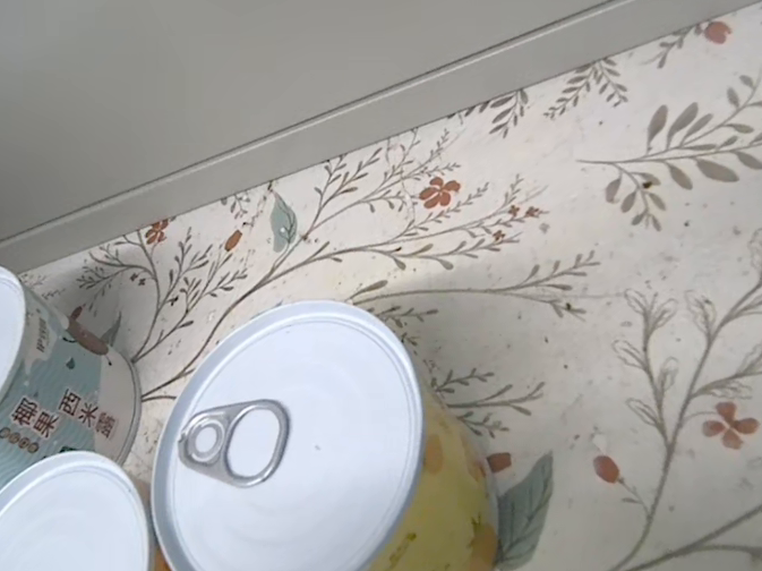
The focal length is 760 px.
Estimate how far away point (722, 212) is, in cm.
23.0
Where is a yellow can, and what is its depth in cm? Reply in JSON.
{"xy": [320, 494], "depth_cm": 17.6}
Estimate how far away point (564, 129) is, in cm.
27.3
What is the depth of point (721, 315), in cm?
21.6
